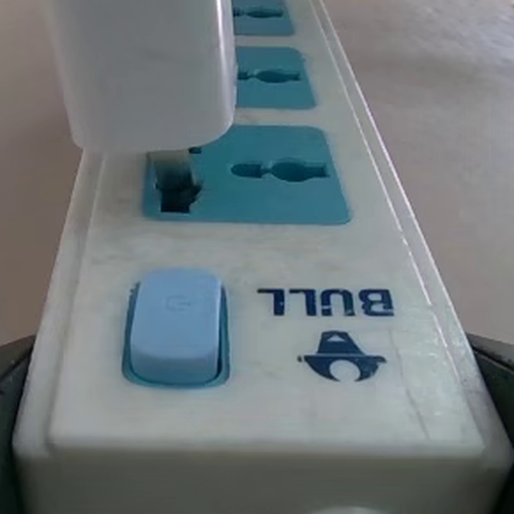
Ignore everything else; how wide is the blue switch?
1.1 centimeters.

